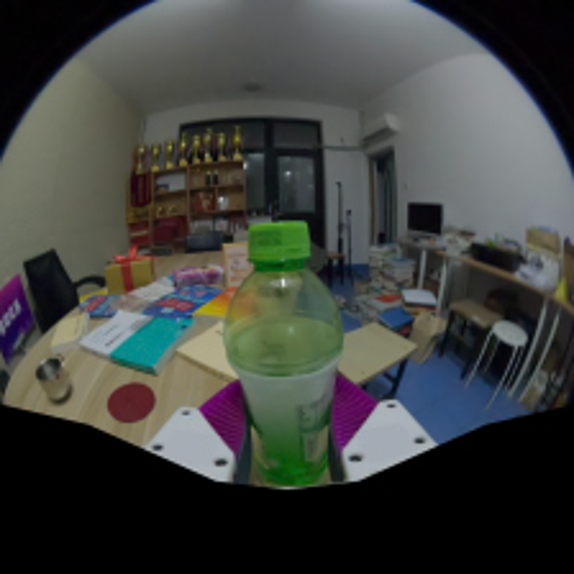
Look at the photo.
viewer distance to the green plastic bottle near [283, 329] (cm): 8.4
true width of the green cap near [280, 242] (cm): 1.5
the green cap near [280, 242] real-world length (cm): 2.4
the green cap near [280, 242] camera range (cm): 8.7
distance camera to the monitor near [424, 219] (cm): 206.0
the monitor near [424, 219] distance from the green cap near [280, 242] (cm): 258.0
